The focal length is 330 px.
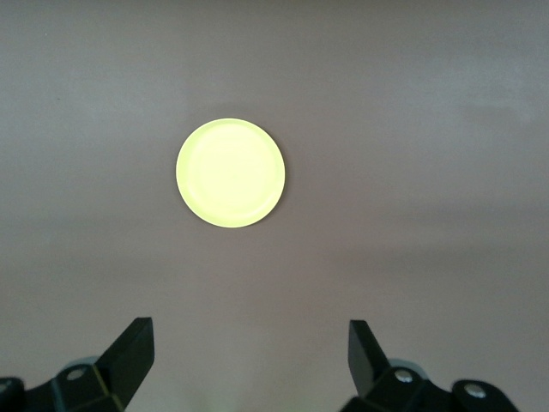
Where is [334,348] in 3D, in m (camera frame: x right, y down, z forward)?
(0.111, 0.273, 0.638)

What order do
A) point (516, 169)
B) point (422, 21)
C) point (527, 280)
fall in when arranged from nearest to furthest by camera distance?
point (422, 21) < point (516, 169) < point (527, 280)

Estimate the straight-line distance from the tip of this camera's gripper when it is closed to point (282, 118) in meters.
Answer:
0.451

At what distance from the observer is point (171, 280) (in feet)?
2.041

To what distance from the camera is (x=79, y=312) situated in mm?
639

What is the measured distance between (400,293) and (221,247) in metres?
0.341

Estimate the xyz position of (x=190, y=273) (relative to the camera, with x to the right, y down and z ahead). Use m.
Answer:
(-0.162, 0.123, 0.619)

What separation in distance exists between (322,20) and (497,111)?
327 millimetres

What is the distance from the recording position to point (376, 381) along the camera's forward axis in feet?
0.365

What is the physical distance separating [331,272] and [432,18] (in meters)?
0.455

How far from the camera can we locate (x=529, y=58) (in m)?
0.532

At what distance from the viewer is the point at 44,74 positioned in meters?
0.559

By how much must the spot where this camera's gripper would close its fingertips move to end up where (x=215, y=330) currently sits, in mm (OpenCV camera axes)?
(-107, 179, 475)

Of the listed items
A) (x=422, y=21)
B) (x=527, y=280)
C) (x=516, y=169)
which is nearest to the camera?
(x=422, y=21)

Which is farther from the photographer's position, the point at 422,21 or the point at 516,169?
the point at 516,169

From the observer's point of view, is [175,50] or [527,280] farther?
[527,280]

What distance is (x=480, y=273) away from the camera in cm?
60.2

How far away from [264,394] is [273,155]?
473 millimetres

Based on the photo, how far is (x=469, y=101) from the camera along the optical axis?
54.8 cm

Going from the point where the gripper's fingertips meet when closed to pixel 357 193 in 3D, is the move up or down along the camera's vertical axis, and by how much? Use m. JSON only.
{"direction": "up", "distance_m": 0.084}

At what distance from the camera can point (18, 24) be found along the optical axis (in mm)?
546

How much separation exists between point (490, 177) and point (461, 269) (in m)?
0.171

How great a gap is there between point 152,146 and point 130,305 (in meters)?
0.308

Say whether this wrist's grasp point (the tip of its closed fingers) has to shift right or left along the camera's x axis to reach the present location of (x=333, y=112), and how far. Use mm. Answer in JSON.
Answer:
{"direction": "right", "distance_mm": 106}

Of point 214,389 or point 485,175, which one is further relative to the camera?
point 214,389

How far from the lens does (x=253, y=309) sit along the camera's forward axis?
24.72 inches

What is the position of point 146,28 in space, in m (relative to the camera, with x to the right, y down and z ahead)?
(-0.215, -0.294, 0.542)
